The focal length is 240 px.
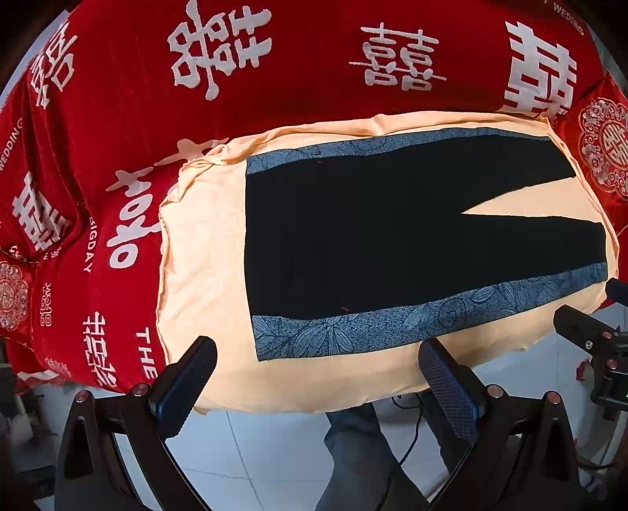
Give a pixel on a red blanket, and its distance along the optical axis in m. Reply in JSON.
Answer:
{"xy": [294, 71], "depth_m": 0.326}

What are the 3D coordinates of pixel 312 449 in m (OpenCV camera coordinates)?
(-0.013, 0.691, 0.737)

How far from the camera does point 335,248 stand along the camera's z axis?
0.348 metres

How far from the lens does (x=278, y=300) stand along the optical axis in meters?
0.335

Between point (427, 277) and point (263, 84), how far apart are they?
424 millimetres

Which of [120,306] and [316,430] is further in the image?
[316,430]

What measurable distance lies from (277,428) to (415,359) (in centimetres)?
70.0

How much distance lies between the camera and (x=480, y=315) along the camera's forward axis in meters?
0.301

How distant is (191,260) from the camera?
39.1 cm

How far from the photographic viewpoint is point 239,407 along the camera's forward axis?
0.359m

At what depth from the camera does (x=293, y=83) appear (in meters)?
0.348

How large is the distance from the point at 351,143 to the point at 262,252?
0.274 meters

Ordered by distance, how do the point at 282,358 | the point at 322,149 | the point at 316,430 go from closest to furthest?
the point at 282,358 → the point at 322,149 → the point at 316,430

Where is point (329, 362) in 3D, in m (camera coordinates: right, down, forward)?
(0.020, 0.139, 0.338)

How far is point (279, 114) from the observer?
0.406 metres

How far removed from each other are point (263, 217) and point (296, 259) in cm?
9.5

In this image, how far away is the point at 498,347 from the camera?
1.055ft

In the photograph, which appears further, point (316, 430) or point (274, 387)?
point (316, 430)
